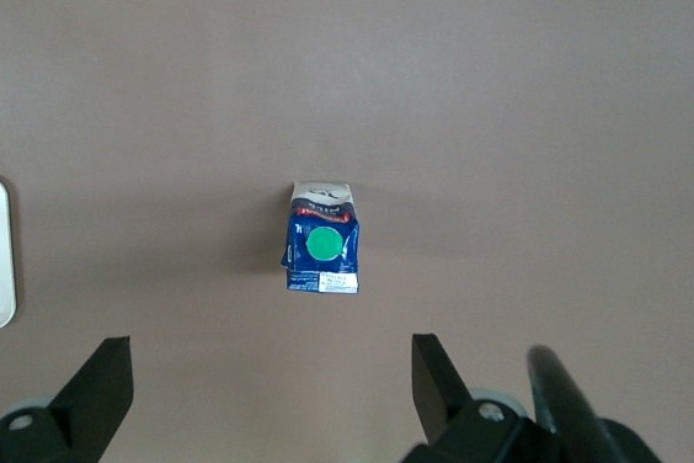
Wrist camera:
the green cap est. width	0.03 m
